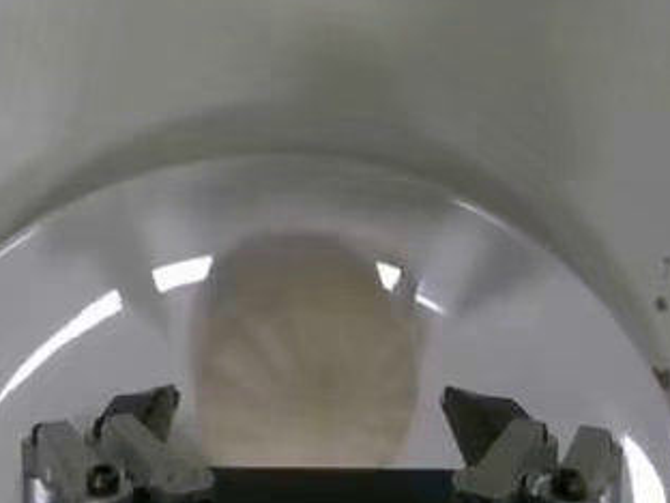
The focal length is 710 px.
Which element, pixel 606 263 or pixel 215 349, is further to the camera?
pixel 606 263

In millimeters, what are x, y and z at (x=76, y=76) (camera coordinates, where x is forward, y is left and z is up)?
(245, 93, 63)

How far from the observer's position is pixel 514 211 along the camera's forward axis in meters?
0.275

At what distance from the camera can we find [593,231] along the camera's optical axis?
0.281 m

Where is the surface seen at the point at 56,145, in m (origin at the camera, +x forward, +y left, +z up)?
(0.245, 0.100, 0.038)

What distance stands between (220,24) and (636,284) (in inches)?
7.43

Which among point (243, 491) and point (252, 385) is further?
point (252, 385)

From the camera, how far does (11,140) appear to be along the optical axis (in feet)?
0.793

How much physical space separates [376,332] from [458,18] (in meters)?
0.122

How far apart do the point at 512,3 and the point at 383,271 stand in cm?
11.6

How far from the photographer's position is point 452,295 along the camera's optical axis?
25.7 centimetres

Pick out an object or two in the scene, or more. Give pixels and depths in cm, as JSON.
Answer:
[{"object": "baozi", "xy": [303, 355], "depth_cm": 25.5}]

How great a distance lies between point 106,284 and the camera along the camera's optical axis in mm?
235

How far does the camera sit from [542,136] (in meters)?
0.276

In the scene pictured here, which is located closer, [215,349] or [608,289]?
[215,349]

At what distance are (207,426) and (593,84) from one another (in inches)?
7.71

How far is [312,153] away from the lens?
260 mm

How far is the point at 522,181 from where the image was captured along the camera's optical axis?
0.275m
